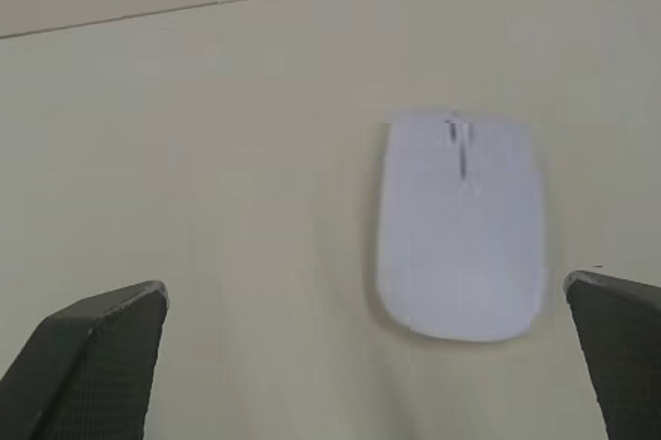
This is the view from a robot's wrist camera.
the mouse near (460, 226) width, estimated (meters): 0.056
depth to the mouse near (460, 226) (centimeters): 20.1
